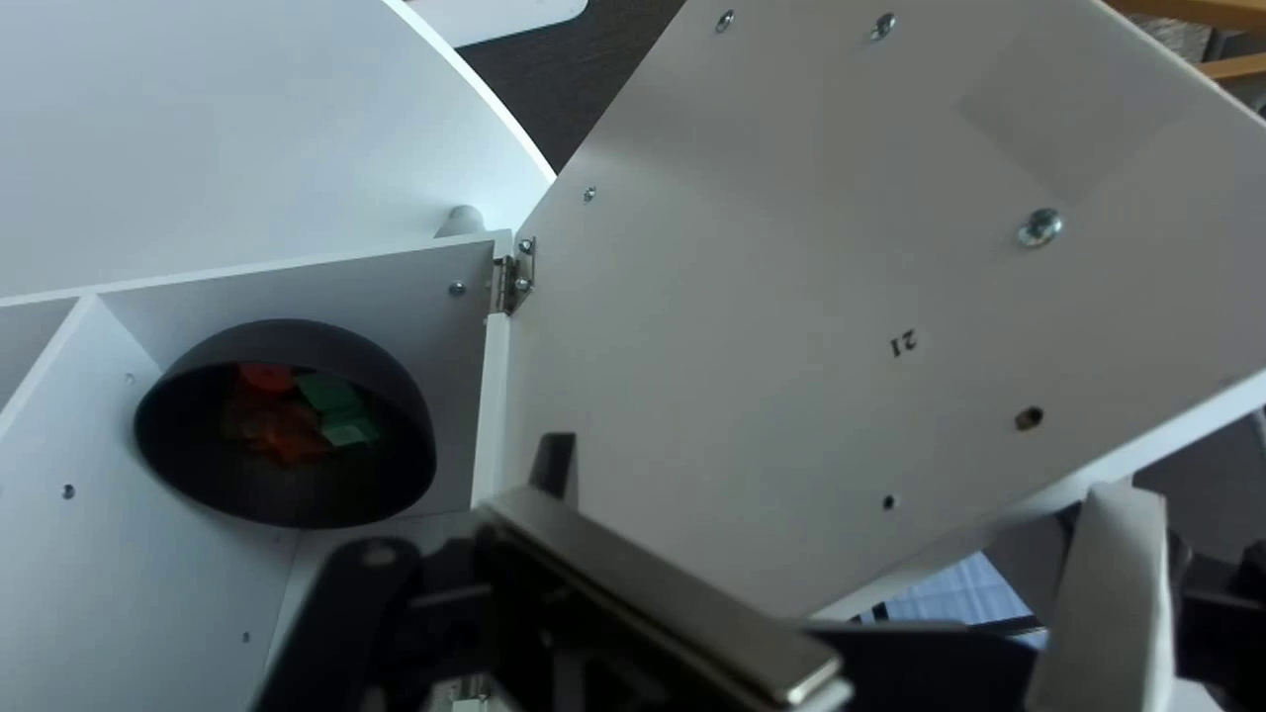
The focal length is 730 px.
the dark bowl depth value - 498 millimeters.
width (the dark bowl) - 168 millimeters.
